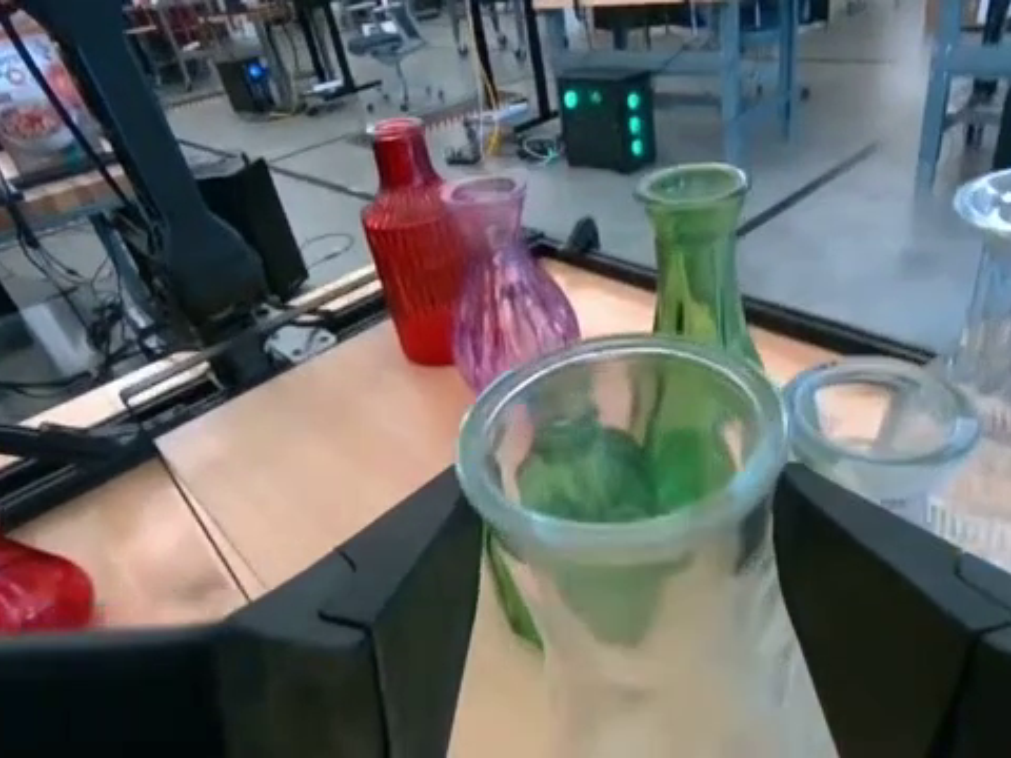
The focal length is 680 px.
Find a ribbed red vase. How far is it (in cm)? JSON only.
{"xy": [405, 222], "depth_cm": 34.9}
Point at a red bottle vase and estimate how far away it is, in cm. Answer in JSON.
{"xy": [22, 588], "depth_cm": 42.8}
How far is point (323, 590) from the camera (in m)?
0.06
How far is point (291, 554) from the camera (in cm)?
29.0
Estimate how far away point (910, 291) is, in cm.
222.7
